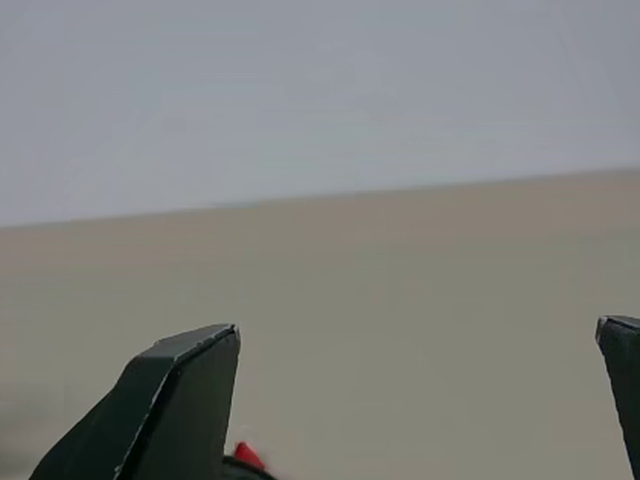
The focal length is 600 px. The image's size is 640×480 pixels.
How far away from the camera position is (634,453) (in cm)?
8.6

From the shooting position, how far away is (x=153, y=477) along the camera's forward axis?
0.212 feet

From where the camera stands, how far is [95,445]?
6.3cm

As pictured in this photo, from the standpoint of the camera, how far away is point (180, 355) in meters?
0.078

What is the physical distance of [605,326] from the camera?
9.8 centimetres

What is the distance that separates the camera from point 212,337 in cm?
9.2

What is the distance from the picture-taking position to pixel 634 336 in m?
0.087

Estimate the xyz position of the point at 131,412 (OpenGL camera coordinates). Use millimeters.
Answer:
(-21, -19, -67)

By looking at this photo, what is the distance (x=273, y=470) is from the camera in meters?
0.300

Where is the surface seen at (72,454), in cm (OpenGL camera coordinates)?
(-2.6, -2.2, -6.2)

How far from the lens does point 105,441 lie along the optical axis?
63mm
